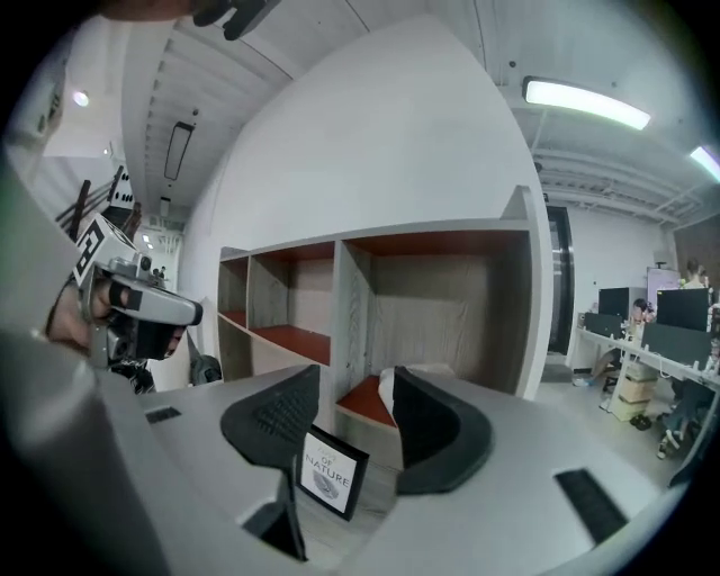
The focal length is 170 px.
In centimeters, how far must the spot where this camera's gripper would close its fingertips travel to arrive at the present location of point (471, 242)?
22.8

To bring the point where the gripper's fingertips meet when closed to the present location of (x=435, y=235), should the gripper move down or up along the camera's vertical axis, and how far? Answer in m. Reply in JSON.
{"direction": "up", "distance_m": 0.118}

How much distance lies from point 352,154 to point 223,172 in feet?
5.727

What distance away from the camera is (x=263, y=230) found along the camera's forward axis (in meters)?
0.634

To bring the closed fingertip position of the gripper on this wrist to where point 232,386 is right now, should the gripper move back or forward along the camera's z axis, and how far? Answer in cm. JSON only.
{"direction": "back", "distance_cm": 5.8}

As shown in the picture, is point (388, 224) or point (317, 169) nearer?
point (388, 224)

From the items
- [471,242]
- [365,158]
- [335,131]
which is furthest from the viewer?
[335,131]

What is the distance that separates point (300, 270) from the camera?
49.3cm

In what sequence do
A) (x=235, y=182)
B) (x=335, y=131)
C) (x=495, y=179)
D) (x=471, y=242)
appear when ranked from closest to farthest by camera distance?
(x=471, y=242), (x=495, y=179), (x=335, y=131), (x=235, y=182)

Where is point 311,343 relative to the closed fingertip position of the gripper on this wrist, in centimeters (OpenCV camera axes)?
(-10.9, 8.0, 25.9)

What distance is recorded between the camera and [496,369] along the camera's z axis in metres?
0.227

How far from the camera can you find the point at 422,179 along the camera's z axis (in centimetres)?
32.7

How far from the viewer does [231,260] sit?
53.0cm

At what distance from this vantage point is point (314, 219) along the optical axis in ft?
1.574

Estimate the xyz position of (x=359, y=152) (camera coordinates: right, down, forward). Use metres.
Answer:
(-0.007, -0.381, 0.412)

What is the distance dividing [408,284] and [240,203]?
3.493ft

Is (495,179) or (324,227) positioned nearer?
(495,179)

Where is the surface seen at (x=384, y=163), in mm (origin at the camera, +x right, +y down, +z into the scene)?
(56, -308, 373)

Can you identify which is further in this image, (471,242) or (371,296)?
(371,296)

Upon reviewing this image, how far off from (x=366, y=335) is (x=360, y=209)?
0.300 m

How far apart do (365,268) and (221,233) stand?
1.241 m

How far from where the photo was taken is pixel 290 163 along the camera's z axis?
577mm

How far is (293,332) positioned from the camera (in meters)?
0.437

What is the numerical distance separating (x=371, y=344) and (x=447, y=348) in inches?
6.20

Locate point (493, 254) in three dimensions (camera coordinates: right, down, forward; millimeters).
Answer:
(235, -55, 257)

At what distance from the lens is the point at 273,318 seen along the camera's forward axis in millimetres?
477

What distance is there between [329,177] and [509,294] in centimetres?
53.8
